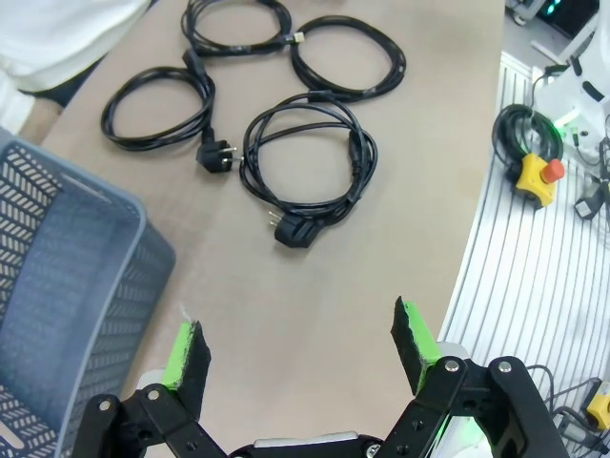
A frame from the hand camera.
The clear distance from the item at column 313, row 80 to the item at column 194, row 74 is 11.0 cm.
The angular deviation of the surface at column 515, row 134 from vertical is 80°.
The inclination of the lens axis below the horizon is 74°.
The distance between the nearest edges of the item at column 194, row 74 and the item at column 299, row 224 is 3.9 cm.
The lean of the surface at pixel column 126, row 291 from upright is 5°.
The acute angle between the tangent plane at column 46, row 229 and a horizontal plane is 3°.
